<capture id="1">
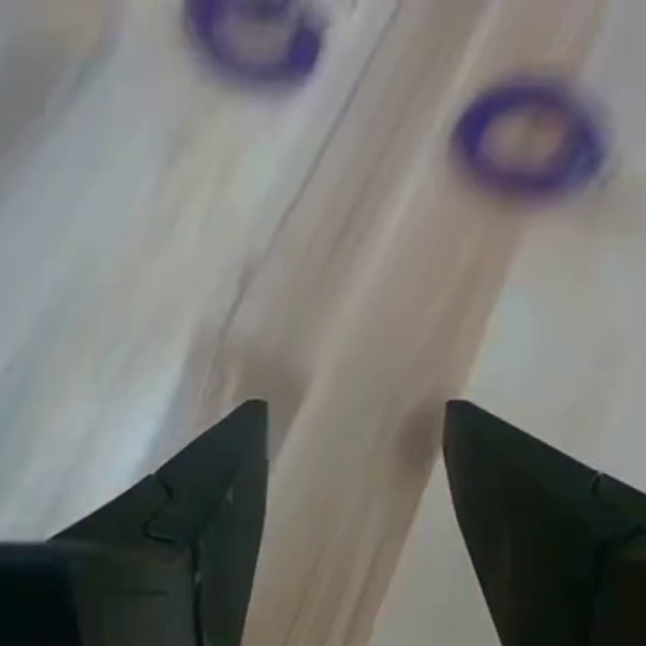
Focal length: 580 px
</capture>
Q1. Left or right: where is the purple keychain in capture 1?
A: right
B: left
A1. A

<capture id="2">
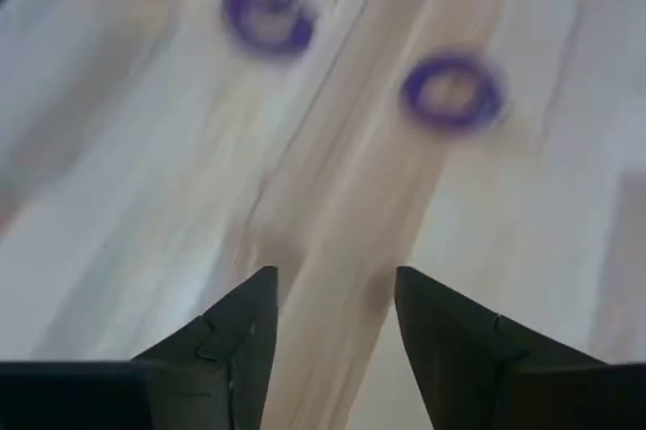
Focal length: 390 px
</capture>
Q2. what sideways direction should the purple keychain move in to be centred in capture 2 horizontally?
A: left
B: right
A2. A

